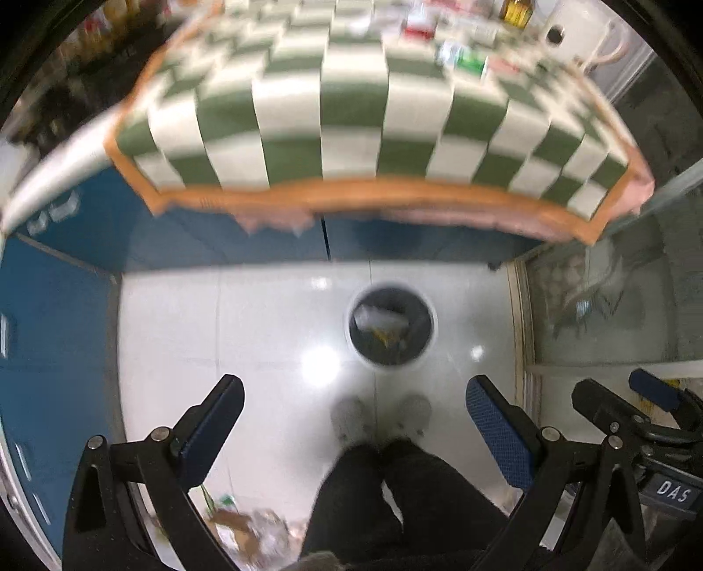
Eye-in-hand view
Query: distance camera the point at [259, 490]
(in cm) Return JSON.
Result: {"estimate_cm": 80.9}
Query: depth check: the point at [172, 222] vs the point at [414, 246], which is farther
Return JSON.
Result: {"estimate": "point at [414, 246]"}
Query: Report the depth value at the point at [353, 167]. (in cm) Return JSON.
Result: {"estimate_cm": 32.7}
Query: please estimate depth for the point at [383, 83]
(in cm) Return JSON.
Result: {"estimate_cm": 21.3}
Query: What's the as-the-crow-flies distance from the point at [259, 490] to the point at [383, 83]? (in cm) Return JSON.
Result: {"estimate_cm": 120.2}
Query: Find the depth of the point at [144, 366]. (in cm) Return JSON.
Result: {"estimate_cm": 87.2}
Query: Give me the depth of the point at [520, 266]. (in cm) Return JSON.
Result: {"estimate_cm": 101.0}
Query: Judging from the image, how far is the point at [520, 266] from the point at [353, 167]? (in cm) Return JSON.
Result: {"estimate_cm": 98.6}
